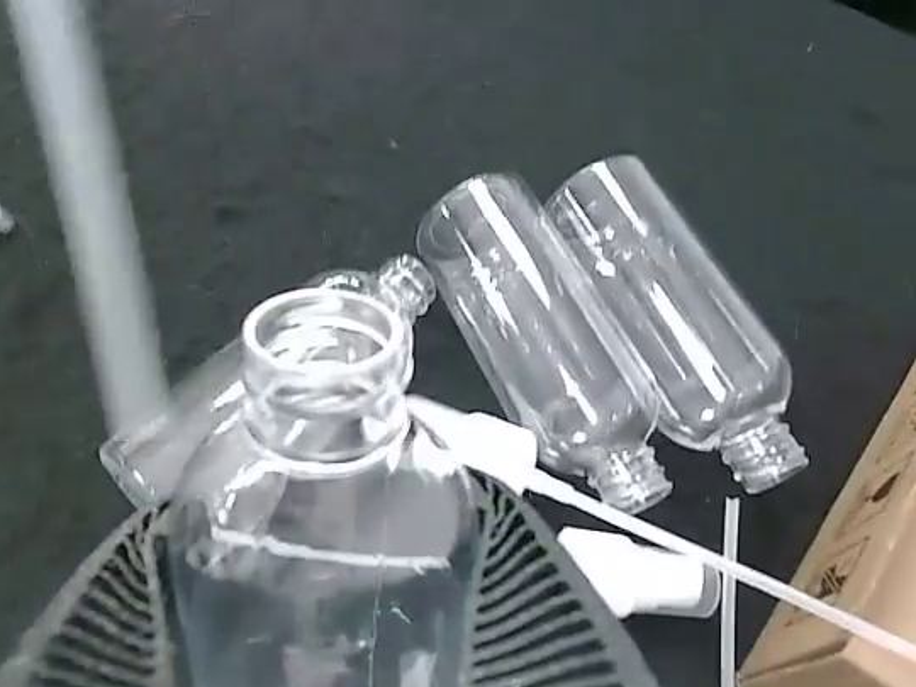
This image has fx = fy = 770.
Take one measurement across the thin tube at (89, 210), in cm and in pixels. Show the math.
Actual span ≈ 2.5 cm
Endpoints: (61, 217), (128, 201)
Span in the image = sqrt((128 - 61)^2 + (217 - 201)^2) = 69 px
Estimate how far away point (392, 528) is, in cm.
10.6
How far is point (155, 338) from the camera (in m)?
0.260
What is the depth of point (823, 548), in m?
0.223
